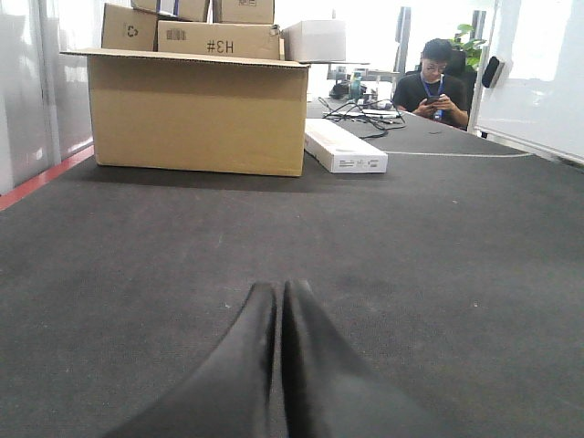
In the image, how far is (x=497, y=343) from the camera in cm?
44.2

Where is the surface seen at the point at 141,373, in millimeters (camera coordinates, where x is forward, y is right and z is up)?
(373, -117, -144)

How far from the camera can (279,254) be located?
24.10 inches

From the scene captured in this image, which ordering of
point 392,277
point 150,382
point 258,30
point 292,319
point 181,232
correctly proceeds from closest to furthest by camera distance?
point 292,319
point 150,382
point 392,277
point 181,232
point 258,30

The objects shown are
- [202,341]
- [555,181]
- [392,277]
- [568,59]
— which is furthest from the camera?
[568,59]

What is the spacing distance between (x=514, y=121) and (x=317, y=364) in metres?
1.72

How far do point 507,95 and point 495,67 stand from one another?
12.1 cm

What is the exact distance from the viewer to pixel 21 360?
0.38m

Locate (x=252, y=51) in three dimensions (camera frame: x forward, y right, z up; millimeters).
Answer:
(932, -65, 303)

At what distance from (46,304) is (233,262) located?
0.701 feet

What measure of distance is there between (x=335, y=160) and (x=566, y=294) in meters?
0.59

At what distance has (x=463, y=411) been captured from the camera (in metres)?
0.35

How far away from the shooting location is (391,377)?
386 mm

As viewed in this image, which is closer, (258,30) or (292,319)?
(292,319)

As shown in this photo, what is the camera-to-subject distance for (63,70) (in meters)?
1.07

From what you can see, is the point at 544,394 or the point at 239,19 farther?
the point at 239,19

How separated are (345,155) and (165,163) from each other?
0.41 metres

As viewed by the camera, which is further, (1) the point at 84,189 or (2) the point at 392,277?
(1) the point at 84,189

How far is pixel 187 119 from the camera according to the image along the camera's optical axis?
955mm

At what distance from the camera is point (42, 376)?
1.192 feet

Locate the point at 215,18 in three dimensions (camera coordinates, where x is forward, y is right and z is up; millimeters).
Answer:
(1027, -154, 408)

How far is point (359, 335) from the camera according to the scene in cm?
44.1

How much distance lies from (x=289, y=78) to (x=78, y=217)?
487mm
